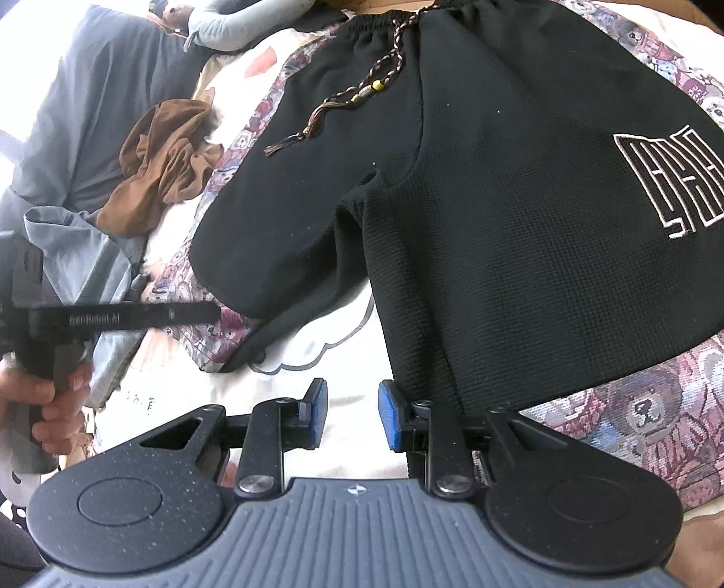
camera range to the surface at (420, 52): 10.7 in
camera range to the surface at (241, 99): 18.8 in
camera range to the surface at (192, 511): 1.8 in
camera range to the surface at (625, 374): 4.7 in
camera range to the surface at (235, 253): 13.0 in
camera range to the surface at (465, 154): 8.3 in
